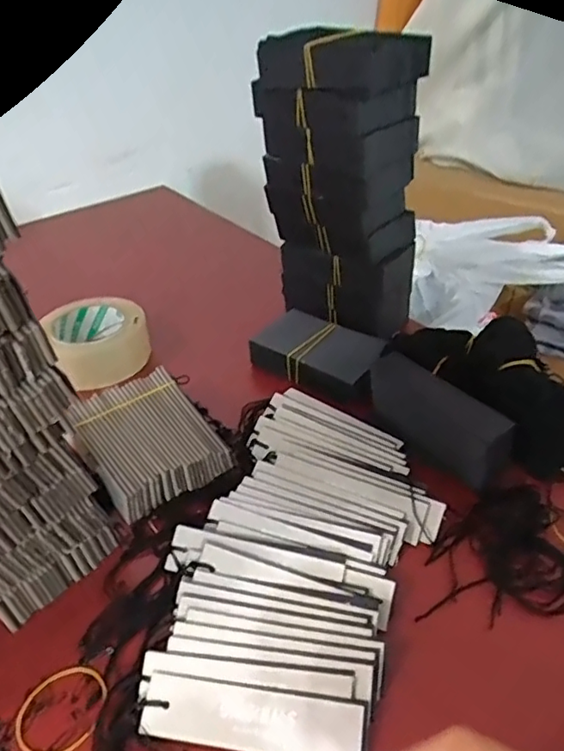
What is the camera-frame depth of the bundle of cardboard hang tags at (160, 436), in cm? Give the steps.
Opposite edges: (116, 385), (179, 495)
True span across the view ≈ 11.1 cm
Span in pixels = √((179 - 116)² + (495 - 385)²) = 127 px
Focal length ≈ 600 px
Distance = focal length × true span / span in pixels = 600 × 11.1 / 127 = 52.4 cm
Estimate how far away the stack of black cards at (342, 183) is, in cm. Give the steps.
Opposite edges: (346, 30), (323, 321)
True span across the view ≈ 29.6 cm
Span in pixels = √((346 - 323)² + (321 - 30)²) = 292 px
Distance = focal length × true span / span in pixels = 600 × 29.6 / 292 = 60.8 cm
